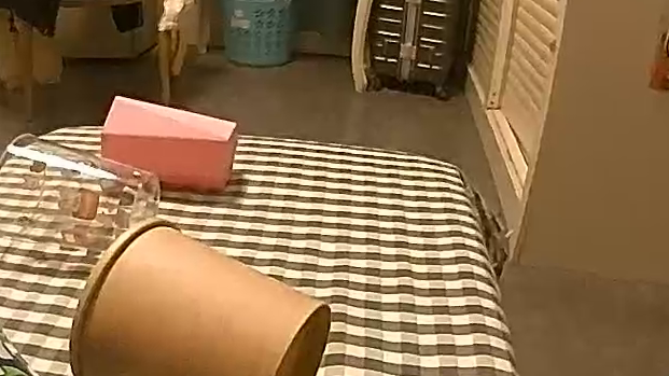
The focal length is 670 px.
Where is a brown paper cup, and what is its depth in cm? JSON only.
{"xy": [207, 346], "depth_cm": 25.3}
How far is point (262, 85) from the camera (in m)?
2.343
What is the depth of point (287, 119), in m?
2.081
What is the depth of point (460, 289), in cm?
39.9
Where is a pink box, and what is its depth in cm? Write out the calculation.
Position in the image: (190, 151)
Endpoints: (103, 132), (232, 161)
Apparent span = √((232 − 103)² + (161 − 132)²) = 132 px
Physical span ≈ 9.9 cm
Distance from the camera = focal length × physical span / apparent span = 670 × 9.9 / 132 = 50.2 cm
